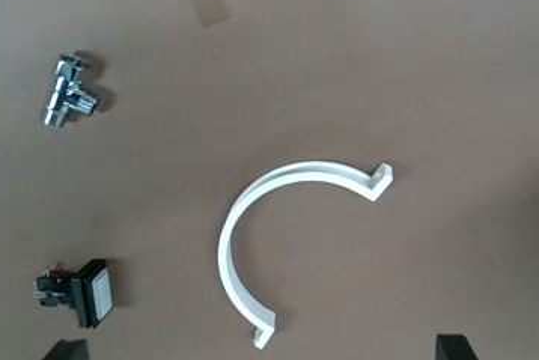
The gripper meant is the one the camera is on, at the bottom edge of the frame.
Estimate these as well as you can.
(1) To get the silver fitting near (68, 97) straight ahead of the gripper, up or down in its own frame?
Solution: To aim directly at the silver fitting near (68, 97), the end effector must shift, in its own frame, up.
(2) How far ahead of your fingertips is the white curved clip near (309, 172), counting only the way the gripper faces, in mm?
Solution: The white curved clip near (309, 172) is 314 millimetres ahead.
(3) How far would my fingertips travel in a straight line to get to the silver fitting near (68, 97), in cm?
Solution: I estimate 34.9 centimetres.
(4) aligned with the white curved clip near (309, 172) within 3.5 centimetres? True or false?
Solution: True.
